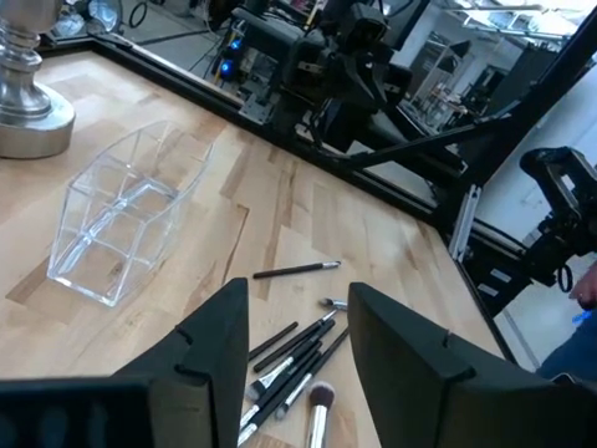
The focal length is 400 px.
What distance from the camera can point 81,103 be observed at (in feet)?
1.365

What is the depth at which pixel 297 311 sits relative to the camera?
332 mm

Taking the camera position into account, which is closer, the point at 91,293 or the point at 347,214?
the point at 91,293

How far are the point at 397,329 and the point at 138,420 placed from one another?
0.181 feet

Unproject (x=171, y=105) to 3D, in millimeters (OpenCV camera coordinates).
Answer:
(-168, -156, 517)

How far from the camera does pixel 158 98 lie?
0.512 meters

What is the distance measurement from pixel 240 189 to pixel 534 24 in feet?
11.517

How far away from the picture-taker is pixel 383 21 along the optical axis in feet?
1.629

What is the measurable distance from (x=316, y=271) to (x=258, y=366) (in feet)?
0.447

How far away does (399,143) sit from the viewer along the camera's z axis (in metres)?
0.761

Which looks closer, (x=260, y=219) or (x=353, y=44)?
(x=260, y=219)

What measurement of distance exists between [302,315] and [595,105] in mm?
3230

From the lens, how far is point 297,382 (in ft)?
0.900

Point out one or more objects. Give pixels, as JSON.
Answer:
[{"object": "clear plastic container", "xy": [120, 213]}]

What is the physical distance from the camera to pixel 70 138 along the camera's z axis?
360mm

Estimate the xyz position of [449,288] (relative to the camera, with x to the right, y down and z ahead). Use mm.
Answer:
(178, 76, 493)

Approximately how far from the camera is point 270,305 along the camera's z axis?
1.056ft

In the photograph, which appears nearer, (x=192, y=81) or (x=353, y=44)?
(x=353, y=44)
